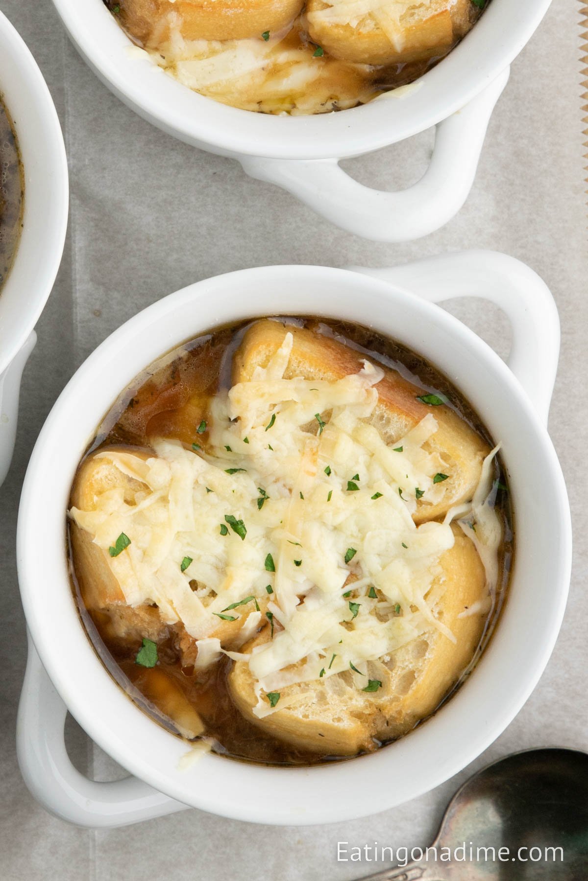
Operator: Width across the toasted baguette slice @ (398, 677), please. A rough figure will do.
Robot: approximately 2 inches
